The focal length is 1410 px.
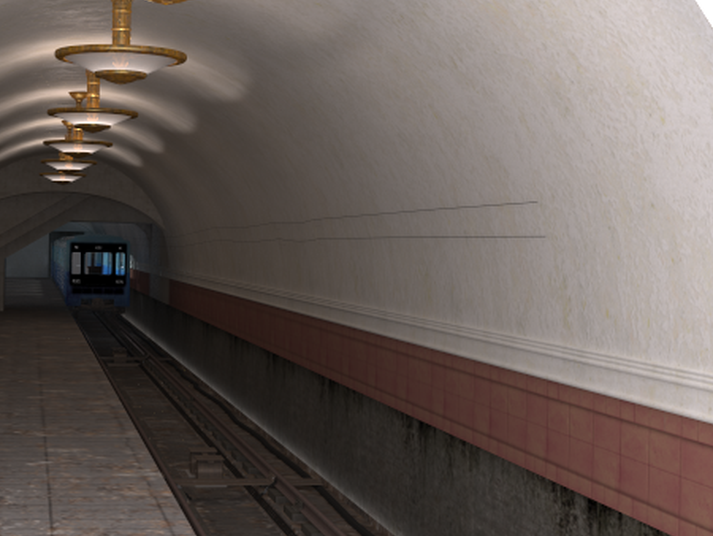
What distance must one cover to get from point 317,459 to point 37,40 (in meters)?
6.49

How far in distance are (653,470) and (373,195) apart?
19.6 ft

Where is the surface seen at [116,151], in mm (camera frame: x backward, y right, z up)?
(-29692, -5123, 2492)

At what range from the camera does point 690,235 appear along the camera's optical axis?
24.8 feet

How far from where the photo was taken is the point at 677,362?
25.9 feet

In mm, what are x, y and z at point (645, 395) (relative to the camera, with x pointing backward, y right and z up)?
(-8259, 1647, -730)

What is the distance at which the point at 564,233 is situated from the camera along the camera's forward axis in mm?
9222

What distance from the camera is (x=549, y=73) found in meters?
8.31

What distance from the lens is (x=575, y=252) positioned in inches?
359

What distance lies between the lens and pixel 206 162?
22.1 m

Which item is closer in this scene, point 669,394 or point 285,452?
point 669,394

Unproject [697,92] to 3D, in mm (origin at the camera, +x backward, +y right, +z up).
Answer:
(-6880, 1619, 836)

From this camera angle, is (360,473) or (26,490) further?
(360,473)

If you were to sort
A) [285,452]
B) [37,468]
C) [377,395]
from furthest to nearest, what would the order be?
[285,452] > [377,395] > [37,468]

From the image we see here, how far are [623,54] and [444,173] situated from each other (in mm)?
3963

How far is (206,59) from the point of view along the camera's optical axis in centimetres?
1471

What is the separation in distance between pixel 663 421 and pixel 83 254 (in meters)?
39.8

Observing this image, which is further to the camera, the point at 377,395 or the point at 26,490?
the point at 377,395

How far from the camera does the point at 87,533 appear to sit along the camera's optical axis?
28.8 feet

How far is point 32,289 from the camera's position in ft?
174

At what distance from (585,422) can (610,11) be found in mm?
3036

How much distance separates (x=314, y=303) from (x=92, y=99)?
13.0 ft

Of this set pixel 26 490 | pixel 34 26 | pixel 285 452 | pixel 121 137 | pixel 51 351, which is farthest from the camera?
pixel 121 137
